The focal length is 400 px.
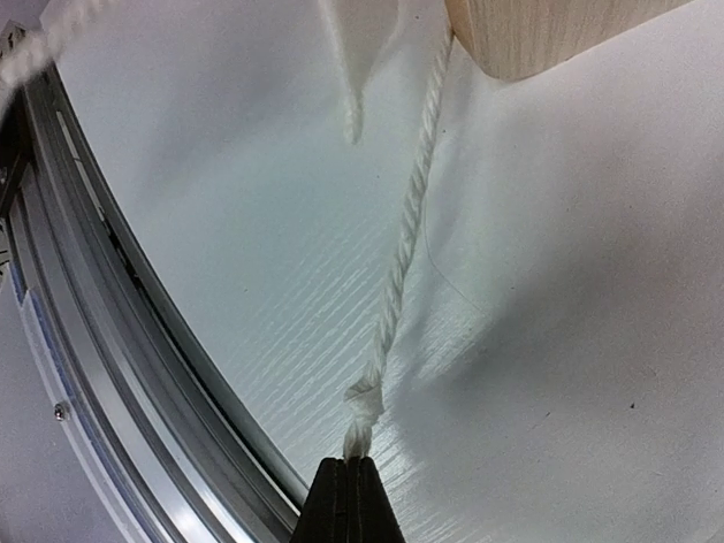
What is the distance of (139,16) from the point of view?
0.192m

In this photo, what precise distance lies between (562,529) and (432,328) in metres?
0.079

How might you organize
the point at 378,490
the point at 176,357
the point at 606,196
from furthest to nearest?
the point at 176,357 → the point at 606,196 → the point at 378,490

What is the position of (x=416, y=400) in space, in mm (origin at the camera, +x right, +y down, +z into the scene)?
(17, 39, 115)

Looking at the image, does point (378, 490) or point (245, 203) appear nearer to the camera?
point (378, 490)

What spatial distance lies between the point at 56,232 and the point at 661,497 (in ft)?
1.023

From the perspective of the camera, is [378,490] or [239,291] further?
[239,291]

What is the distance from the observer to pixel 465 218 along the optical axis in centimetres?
11.3

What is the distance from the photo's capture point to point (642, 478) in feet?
0.286

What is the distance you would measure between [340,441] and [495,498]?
0.054 meters

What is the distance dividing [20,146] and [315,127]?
255mm

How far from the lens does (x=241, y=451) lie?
0.454 ft

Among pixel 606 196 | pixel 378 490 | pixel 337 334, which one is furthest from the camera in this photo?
pixel 337 334

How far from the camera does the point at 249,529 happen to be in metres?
0.128

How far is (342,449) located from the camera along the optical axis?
12.3cm

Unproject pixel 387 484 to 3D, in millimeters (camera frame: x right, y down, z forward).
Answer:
(9, 70, 117)

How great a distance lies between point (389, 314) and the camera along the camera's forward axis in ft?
0.388

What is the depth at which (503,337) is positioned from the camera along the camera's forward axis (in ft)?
0.352

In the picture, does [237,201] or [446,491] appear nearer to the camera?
[446,491]

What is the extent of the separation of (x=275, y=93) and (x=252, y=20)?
4.9cm

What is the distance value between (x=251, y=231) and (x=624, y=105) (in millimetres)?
134

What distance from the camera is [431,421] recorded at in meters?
0.113

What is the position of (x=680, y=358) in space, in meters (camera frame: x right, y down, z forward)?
(0.092, 0.025, 0.086)
